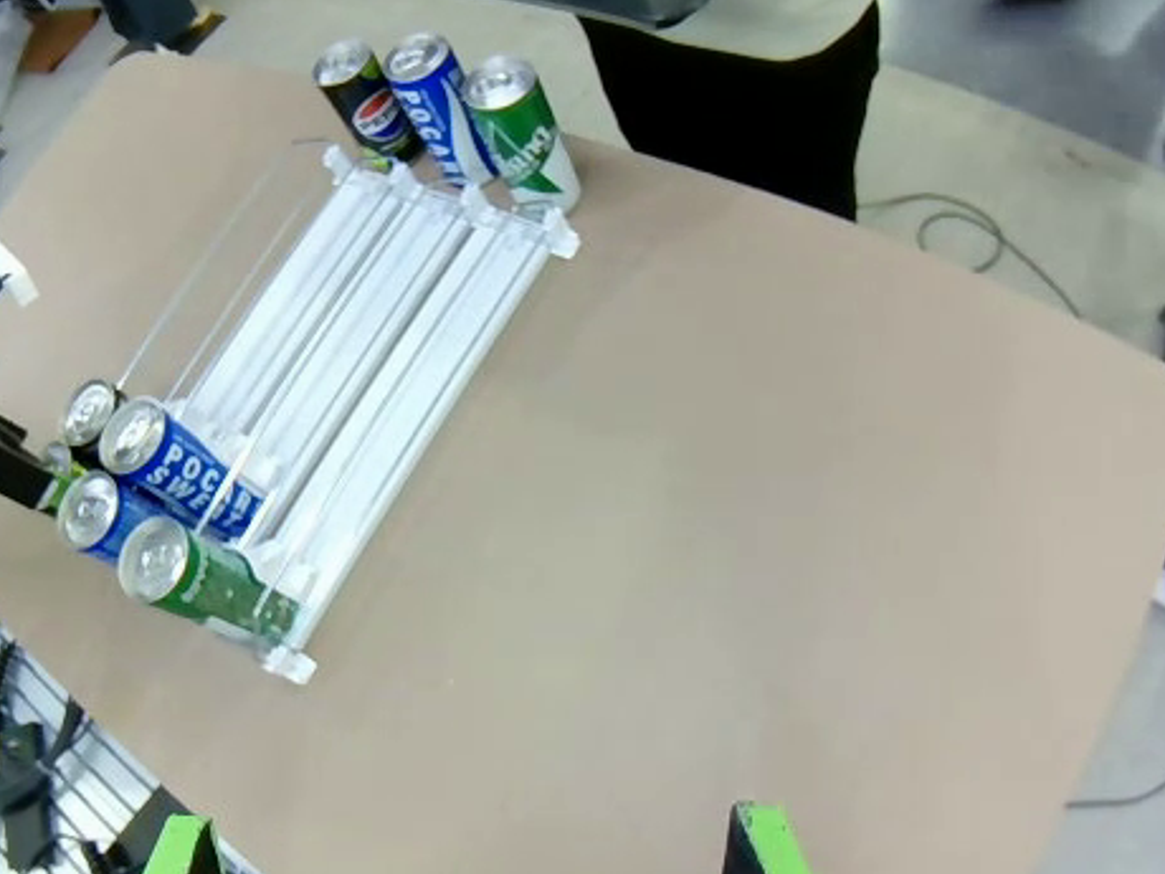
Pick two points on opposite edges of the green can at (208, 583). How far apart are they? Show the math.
Actual span: about 4.8 cm
Edge pixels: (191, 618), (226, 548)
Span in pixels = sqrt((226 - 191)^2 + (618 - 548)^2) = 78 px
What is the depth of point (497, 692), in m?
0.575
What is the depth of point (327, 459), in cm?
66.1
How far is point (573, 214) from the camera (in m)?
0.669
